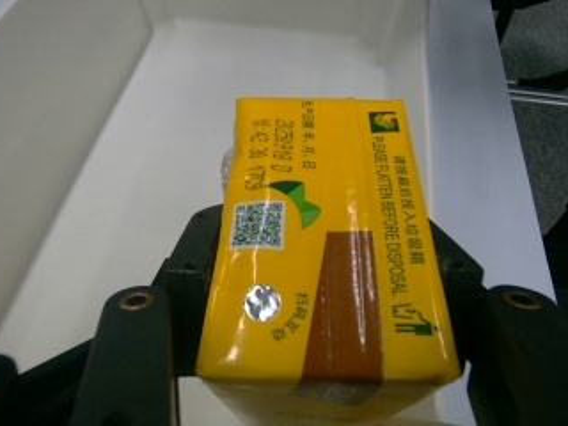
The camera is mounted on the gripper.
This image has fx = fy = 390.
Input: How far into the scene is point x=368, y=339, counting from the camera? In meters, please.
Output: 0.066
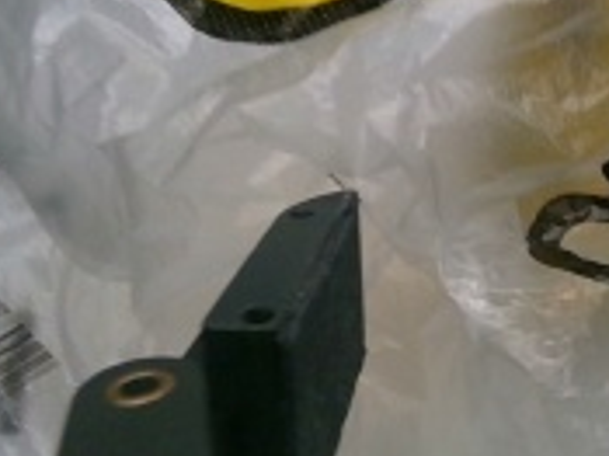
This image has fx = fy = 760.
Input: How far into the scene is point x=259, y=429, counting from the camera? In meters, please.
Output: 0.074
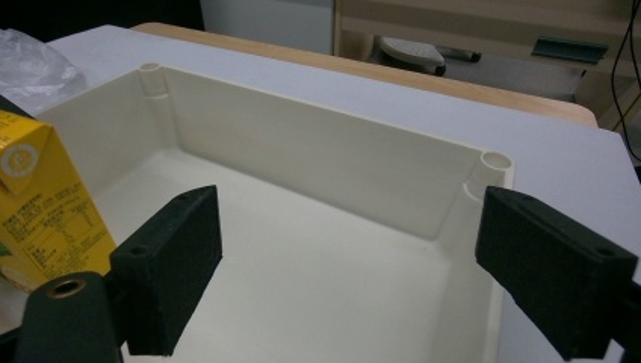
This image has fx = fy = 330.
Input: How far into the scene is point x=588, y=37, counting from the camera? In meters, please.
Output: 1.099
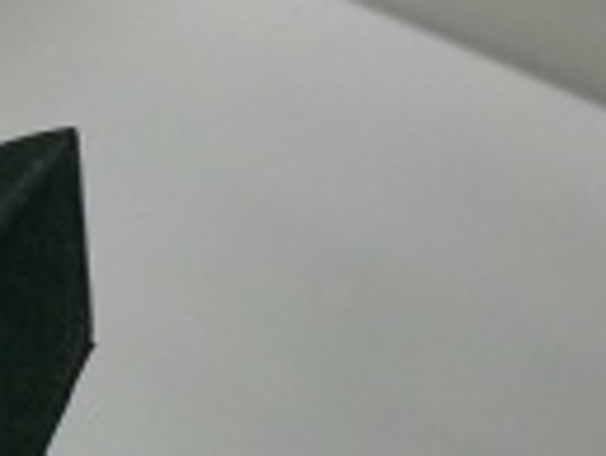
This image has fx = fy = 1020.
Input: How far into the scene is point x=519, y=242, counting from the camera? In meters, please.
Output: 0.213
